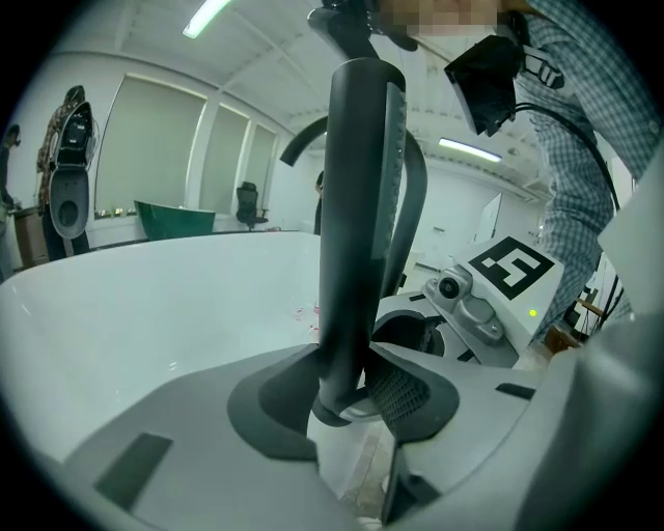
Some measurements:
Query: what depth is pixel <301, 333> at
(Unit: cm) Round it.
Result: 78 centimeters
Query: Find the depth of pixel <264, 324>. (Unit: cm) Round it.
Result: 78 centimeters
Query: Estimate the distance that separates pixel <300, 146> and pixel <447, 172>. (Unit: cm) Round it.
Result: 457 centimeters
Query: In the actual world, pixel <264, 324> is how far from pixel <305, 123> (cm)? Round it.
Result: 413 centimeters
